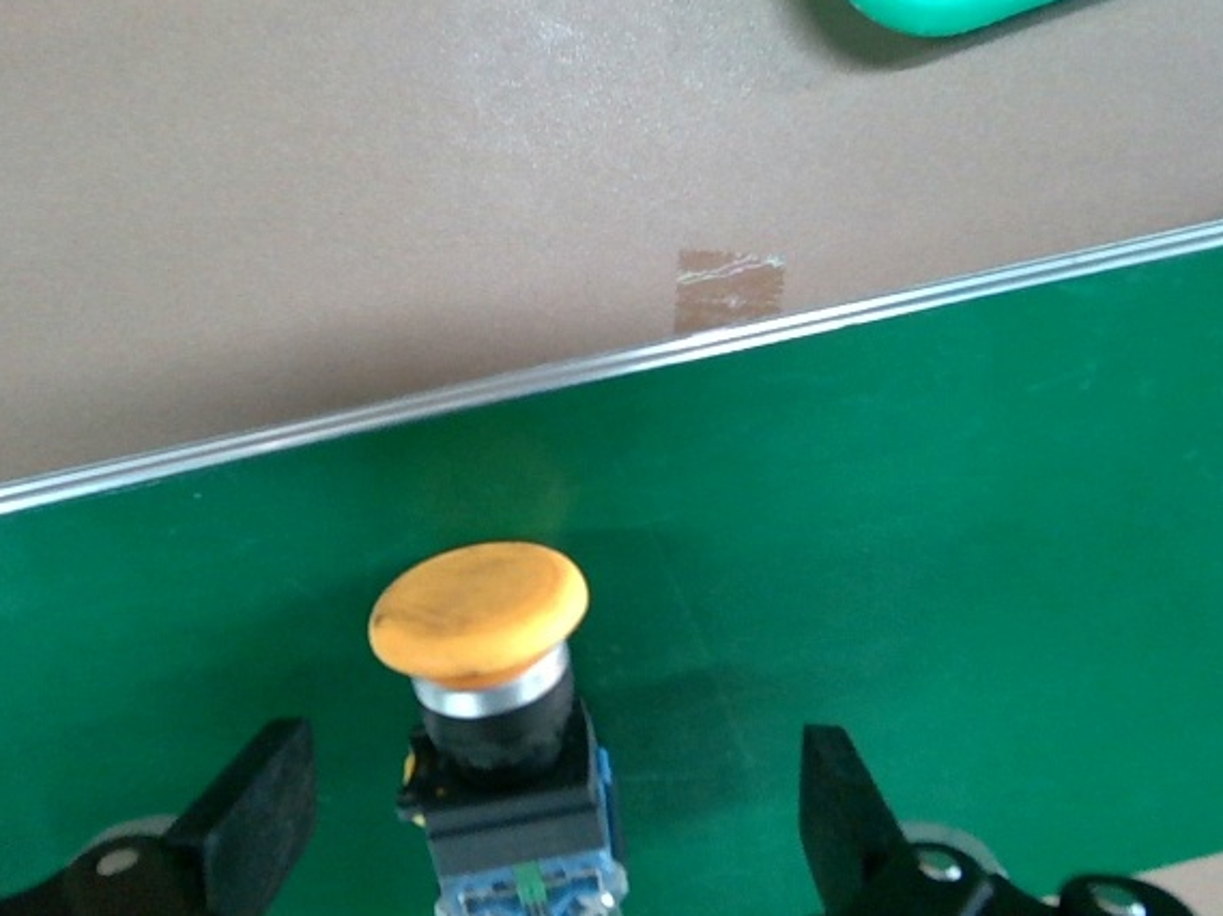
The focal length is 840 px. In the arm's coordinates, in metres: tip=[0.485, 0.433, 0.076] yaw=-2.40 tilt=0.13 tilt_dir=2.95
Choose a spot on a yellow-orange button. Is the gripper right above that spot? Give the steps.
Yellow-orange button: at (491, 732)
Spot straight below the gripper: (565, 747)
Error right in the image ≈ -0.013 m
Error up in the image ≈ 0.016 m
Image right, in the arm's axes = (cos(yaw), sin(yaw)) = (cos(-2.40), sin(-2.40)) = (-0.737, -0.675)
Image up, in the arm's axes = (-sin(yaw), cos(yaw)) = (0.675, -0.737)
Move = error right × image right + error up × image up = -0.013 × (-0.737, -0.675) + 0.016 × (0.675, -0.737) = (0.020, -0.003) m
Target = tip + move = (0.485, 0.433) + (0.020, -0.003) = (0.505, 0.430) m
Length of the move = √(0.020² + (-0.003)²) = 0.02022 m
Lined up (within 0.02 m)? 0.02022 ≥ 0.02, so no
